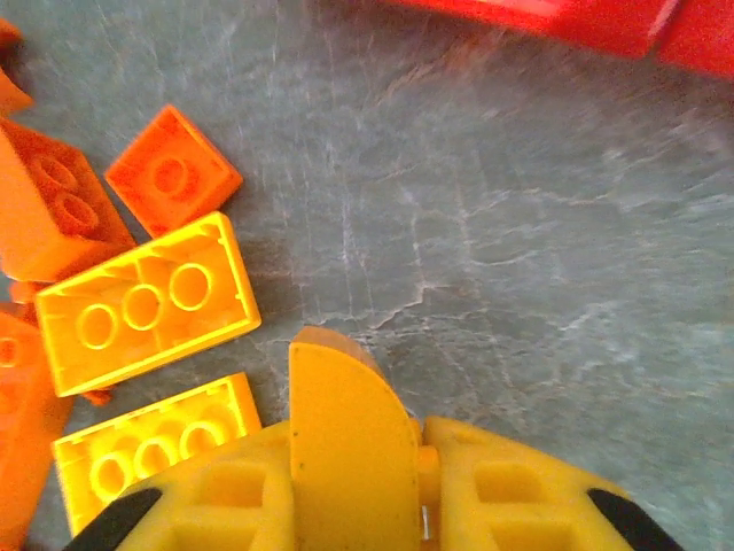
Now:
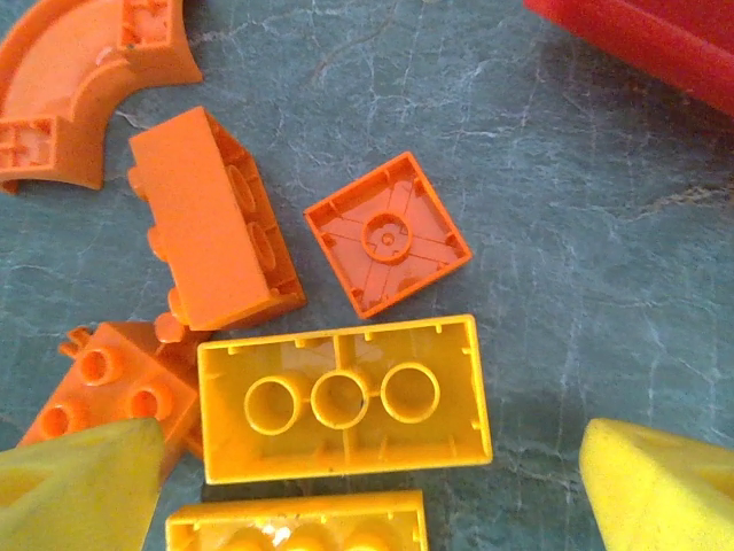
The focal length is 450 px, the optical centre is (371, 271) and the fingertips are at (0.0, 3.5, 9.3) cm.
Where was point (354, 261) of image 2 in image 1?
[153, 203]
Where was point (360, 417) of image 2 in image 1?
[160, 315]
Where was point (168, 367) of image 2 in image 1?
[26, 322]
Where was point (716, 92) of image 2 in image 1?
out of view
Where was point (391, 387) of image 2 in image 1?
[177, 286]
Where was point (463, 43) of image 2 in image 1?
[217, 8]
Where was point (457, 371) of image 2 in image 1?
[221, 260]
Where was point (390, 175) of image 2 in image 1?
[162, 128]
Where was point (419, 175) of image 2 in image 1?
[179, 121]
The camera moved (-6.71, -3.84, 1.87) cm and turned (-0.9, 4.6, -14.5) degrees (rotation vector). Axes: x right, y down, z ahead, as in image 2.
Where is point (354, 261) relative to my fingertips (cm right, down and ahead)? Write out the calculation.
Same point in image 1: (153, 203)
Lens distortion: small
With the camera's turn undone = (153, 203) rotated by (0.9, -4.6, 14.5) degrees = (132, 133)
Parallax in x = 132 − 354 = -222 px
Pixels from centre = 132 − 371 = -239 px
Depth = (focal length × move right − pixels from centre × move ahead) / parallax = (450 × (-6.71) − (-239) × 1.87) / (-222) = (-3019.5 − (-446.93)) / (-222) = -2572.57 / (-222) = 11.6 cm
Right of the camera = (x − centre x) × depth / focal length = (354 − 371) × 11.6 / 450 = -0.4 cm
Down from the camera = (y − centre y) × depth / focal length = (261 − 271) × 11.6 / 450 = -0.3 cm
From the fingertips = (right, down, depth) − fingertips = (-0.4, -0.3, 11.6) − (0.0, 3.5, 9.3) = (-0.4, -3.8, 2.3) cm
Between the fingers? no
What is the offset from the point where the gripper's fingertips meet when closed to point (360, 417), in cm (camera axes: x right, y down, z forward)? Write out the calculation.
Same point in image 1: (160, 315)
Lens distortion: small
With the camera's turn undone = (160, 315) rotated by (0.9, -4.6, 14.5) degrees = (111, 249)
Parallax in x = 111 − 360 = -249 px
Pixels from centre = 111 − 371 = -260 px
Depth = (focal length × move right − pixels from centre × move ahead) / parallax = (450 × (-6.71) − (-260) × 1.87) / (-249) = (-3019.5 − (-486.2)) / (-249) = -2533.3 / (-249) = 10.2 cm
Right of the camera = (x − centre x) × depth / focal length = (360 − 371) × 10.2 / 450 = -0.2 cm
Down from the camera = (y − centre y) × depth / focal length = (417 − 271) × 10.2 / 450 = 3.3 cm
From the fingertips = (right, down, depth) − fingertips = (-0.2, 3.3, 10.2) − (0.0, 3.5, 9.3) = (-0.2, -0.2, 0.9) cm
Between the fingers? maybe
